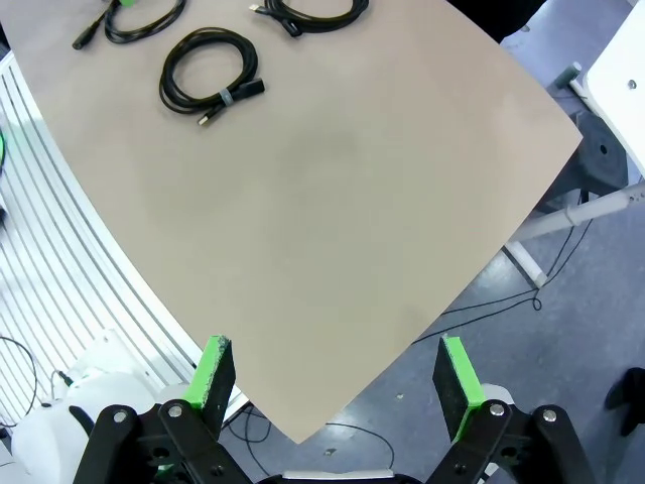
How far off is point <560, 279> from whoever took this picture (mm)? 1325 mm.
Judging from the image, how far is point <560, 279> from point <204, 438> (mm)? 1625 mm.
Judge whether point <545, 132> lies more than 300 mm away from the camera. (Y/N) Y.
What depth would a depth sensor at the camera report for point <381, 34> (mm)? 452 mm.
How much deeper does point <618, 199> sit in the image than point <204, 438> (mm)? 588 mm.
